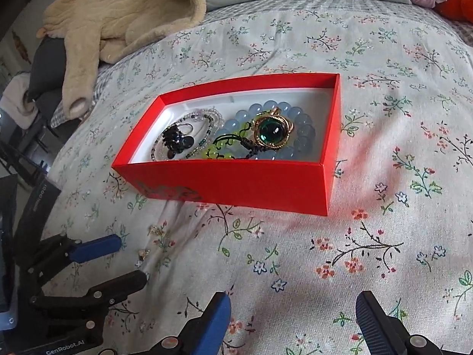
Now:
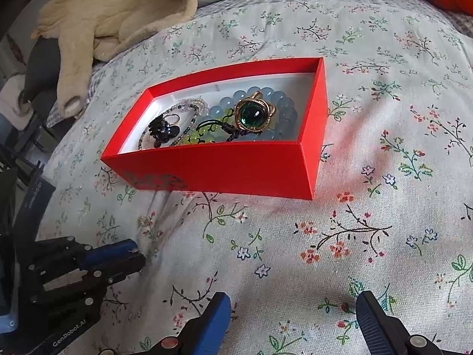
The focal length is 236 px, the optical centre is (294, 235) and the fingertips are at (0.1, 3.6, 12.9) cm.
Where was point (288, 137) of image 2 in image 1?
[307, 155]
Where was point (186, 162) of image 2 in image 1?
[202, 175]
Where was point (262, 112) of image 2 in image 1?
[282, 129]
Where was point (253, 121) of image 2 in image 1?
[272, 138]
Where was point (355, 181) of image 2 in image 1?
[368, 199]
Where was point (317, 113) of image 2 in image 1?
[334, 132]
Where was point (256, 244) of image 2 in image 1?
[272, 259]
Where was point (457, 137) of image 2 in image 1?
[465, 153]
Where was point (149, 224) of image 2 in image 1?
[160, 233]
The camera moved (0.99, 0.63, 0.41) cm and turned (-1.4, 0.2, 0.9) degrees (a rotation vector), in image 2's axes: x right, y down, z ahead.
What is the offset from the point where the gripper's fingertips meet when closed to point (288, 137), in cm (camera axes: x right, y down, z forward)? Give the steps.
Match in image 1: (307, 155)
Lens distortion: small
With the camera's turn undone = (307, 155) rotated by (1.4, -0.2, -0.9) degrees = (305, 148)
Parallax in x = 305 - 288 = 17 px
Pixels from centre = 305 - 294 = 11 px
Depth = (focal length * move right - pixels from centre * move ahead) / parallax = (236 * 0.99 - 11 * 0.41) / 17 = (233.64 - 4.51) / 17 = 229.13 / 17 = 13.5 cm
Right of the camera ~ -0.3 cm
Down from the camera ~ -6.0 cm
From the fingertips = (right, down, depth) - fingertips = (-0.3, -6.0, 13.5) - (0.1, 3.6, 12.9) = (-0.4, -9.6, 0.6) cm
Between the fingers? no
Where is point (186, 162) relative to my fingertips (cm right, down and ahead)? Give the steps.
Match in image 1: (202, 175)
Lens distortion: too large to triangulate
Depth ~ 13.5 cm
Right of the camera ~ -6.9 cm
Down from the camera ~ -4.7 cm
From the fingertips = (right, down, depth) - fingertips = (-6.9, -4.7, 13.5) - (0.1, 3.6, 12.9) = (-7.0, -8.3, 0.6) cm
Between the fingers? no
